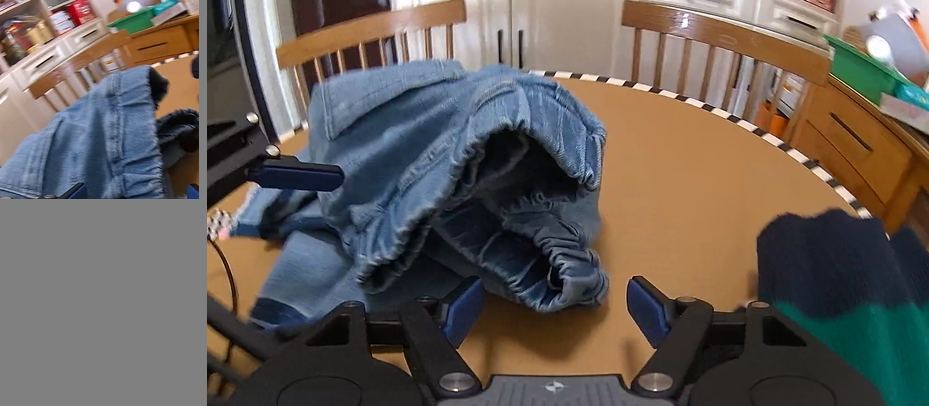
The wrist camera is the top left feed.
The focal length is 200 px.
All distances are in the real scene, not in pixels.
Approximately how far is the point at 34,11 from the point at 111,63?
2.354 ft

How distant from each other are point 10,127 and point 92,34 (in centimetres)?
86.9

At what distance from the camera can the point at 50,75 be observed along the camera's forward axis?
0.817m

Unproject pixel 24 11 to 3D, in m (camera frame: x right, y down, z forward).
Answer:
(-0.571, -0.663, 1.321)

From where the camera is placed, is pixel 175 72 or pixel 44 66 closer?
pixel 175 72

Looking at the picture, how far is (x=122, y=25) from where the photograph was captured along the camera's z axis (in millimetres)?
995

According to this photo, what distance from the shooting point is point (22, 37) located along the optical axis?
125.5cm

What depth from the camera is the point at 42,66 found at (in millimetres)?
1238

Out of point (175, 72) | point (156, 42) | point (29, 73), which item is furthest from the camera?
point (29, 73)

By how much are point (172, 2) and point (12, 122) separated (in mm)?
1038

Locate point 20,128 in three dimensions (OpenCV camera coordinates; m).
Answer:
(-0.471, 0.152, 1.124)

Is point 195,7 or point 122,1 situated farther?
point 122,1

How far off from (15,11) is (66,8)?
1.266 feet

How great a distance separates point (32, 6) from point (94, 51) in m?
0.856

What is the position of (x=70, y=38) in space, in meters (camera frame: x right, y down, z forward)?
(-0.213, -0.426, 1.365)

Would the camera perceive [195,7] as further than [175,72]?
Yes

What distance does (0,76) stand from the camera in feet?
3.587

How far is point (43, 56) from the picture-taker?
4.078 ft

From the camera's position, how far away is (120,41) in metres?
0.811

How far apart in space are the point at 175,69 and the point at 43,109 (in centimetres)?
92.4

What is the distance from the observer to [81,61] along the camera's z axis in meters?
0.847

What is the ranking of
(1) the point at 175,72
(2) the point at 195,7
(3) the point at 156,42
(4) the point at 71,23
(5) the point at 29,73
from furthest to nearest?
(4) the point at 71,23, (5) the point at 29,73, (3) the point at 156,42, (2) the point at 195,7, (1) the point at 175,72

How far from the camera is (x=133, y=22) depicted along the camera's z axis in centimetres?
94.9
